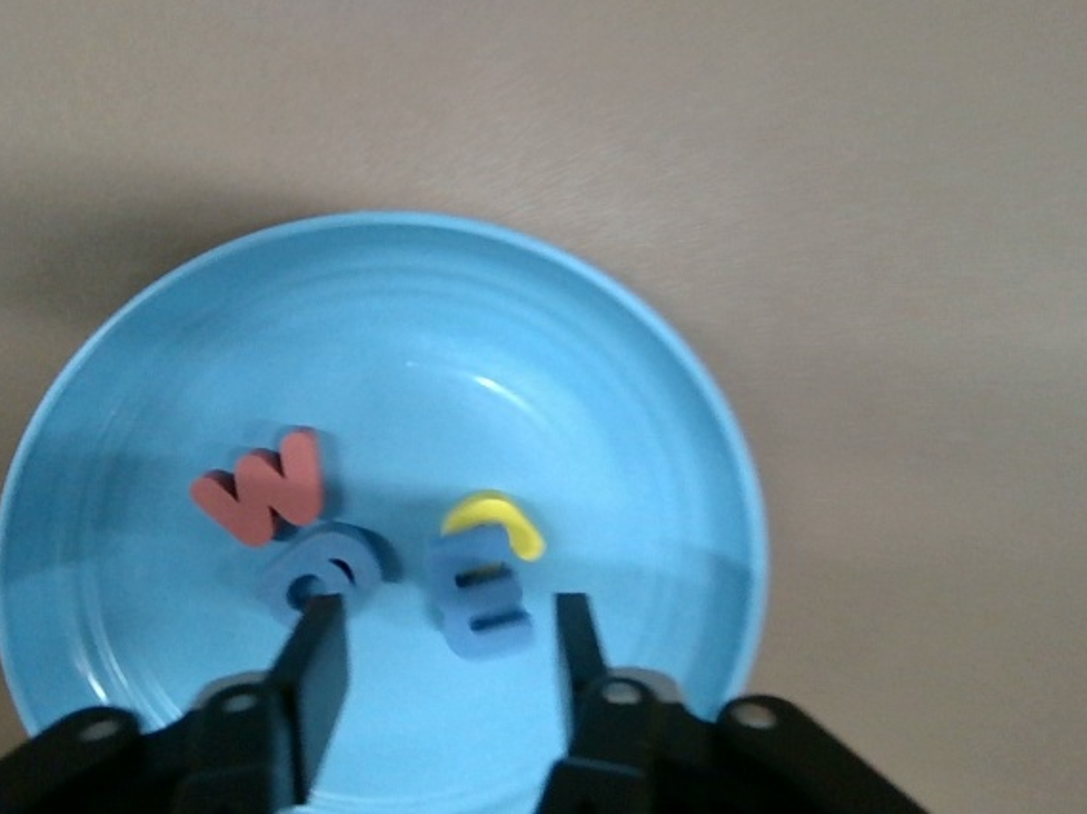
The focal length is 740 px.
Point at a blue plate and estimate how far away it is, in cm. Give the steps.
Position in the image: (458, 357)
Opposite edges: (0, 513), (761, 513)
Size in the image = 761 − 0 = 761 px
Real size ≈ 18.8 cm
Distance = focal length × real size ÷ size in the image = 740 × 18.8 ÷ 761 = 18.3 cm
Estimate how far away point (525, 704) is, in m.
0.22
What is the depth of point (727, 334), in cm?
21.2
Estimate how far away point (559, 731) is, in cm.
21.6
